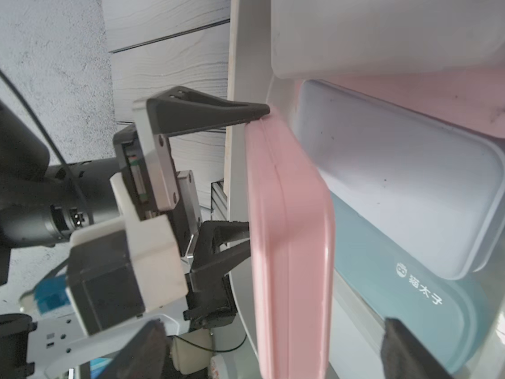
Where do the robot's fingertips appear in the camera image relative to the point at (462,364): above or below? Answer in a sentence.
The robot's fingertips appear above the point at (462,364) in the camera image.
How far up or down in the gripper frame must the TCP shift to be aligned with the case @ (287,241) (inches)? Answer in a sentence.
In the end effector frame, the vertical misalignment between the approach axis and the case @ (287,241) is 0.4 in up.
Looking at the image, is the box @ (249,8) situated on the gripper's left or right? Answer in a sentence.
With the gripper as reference, the box @ (249,8) sits to the left.
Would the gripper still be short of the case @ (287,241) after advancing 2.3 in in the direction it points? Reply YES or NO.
NO.
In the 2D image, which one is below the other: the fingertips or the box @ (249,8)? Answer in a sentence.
The fingertips appear below the box @ (249,8) in the 2D image.
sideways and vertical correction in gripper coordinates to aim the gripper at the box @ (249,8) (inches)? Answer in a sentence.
In gripper coordinates, pointing the fingers straight at the box @ (249,8) calls for a shift of 1.2 in left and 2.8 in up.
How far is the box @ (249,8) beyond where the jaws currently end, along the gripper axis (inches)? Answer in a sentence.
The remaining forward travel before the fingers are even with the box @ (249,8) is 12.0 in.
